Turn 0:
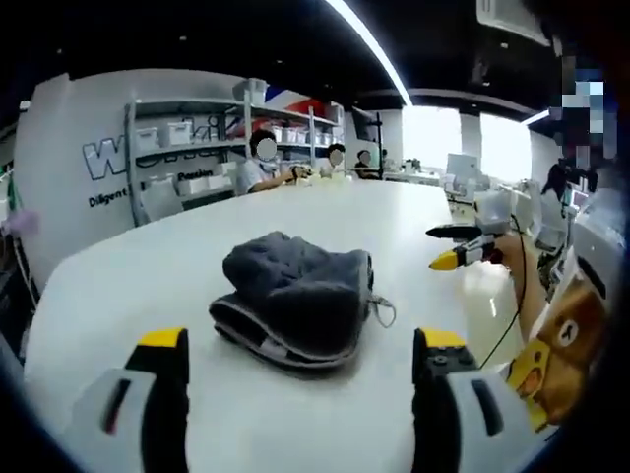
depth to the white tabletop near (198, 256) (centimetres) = 45.9
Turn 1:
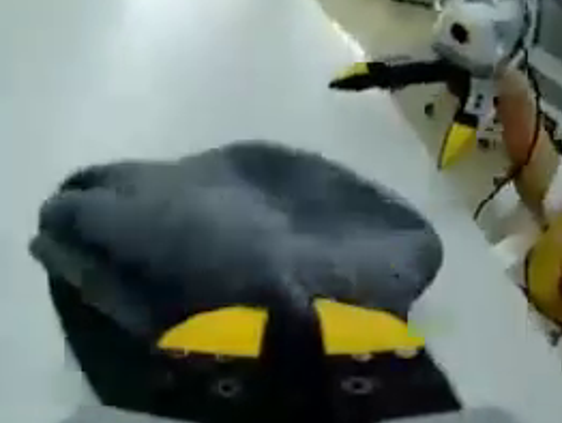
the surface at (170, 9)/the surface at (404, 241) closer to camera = surface at (404, 241)
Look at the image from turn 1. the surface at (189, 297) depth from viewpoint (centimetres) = 21.9
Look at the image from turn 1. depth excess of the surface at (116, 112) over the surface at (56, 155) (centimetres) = 6.4
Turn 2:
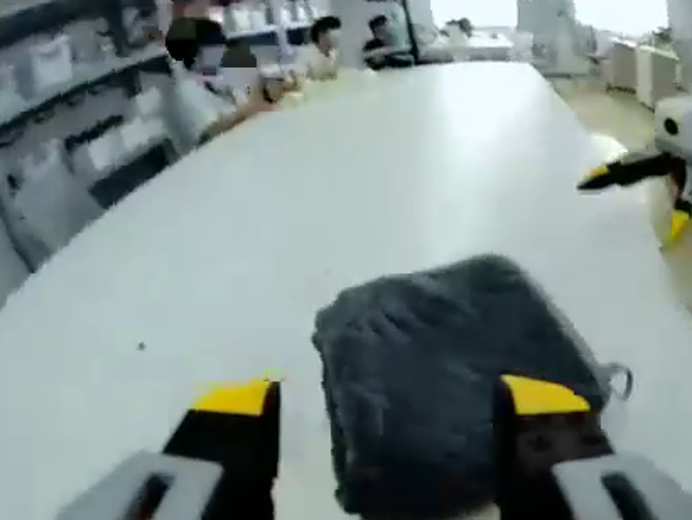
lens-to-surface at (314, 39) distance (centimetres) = 219.2
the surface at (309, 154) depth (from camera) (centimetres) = 80.1
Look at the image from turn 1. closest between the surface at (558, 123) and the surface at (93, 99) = surface at (93, 99)
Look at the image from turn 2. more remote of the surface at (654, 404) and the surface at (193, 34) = surface at (193, 34)
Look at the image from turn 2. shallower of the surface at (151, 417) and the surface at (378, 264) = surface at (151, 417)
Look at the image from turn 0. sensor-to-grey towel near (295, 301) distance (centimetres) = 19.2
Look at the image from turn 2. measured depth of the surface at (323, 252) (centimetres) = 46.7
